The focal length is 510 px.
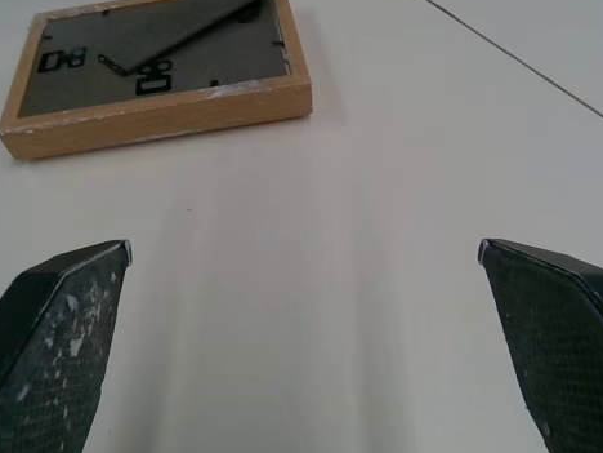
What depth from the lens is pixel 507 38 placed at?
0.281 m

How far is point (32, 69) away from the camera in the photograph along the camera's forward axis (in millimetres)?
254

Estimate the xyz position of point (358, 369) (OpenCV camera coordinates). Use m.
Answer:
(0.020, 0.050, 0.183)

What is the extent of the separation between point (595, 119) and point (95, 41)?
0.843ft

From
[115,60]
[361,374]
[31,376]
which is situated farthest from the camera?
[115,60]

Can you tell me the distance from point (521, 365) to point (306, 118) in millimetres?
185

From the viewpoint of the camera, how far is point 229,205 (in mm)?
225

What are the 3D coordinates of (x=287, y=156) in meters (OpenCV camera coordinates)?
(-0.007, -0.033, 0.241)

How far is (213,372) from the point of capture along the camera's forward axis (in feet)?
0.603

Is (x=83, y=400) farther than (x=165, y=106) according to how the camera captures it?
No

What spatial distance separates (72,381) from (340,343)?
0.127m

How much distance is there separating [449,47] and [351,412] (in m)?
0.202

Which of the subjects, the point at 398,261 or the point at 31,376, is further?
the point at 398,261

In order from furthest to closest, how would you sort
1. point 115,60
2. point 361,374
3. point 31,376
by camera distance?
point 115,60, point 361,374, point 31,376

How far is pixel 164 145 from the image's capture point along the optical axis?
248mm

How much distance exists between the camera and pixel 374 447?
0.168 meters

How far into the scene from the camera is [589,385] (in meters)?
0.072

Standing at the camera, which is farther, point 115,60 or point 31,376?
point 115,60

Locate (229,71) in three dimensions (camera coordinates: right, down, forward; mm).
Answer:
(-35, -76, 244)

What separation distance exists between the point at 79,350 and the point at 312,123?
0.640 ft

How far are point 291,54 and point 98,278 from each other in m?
0.192

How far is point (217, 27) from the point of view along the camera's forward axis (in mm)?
266

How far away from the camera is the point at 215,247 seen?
213mm
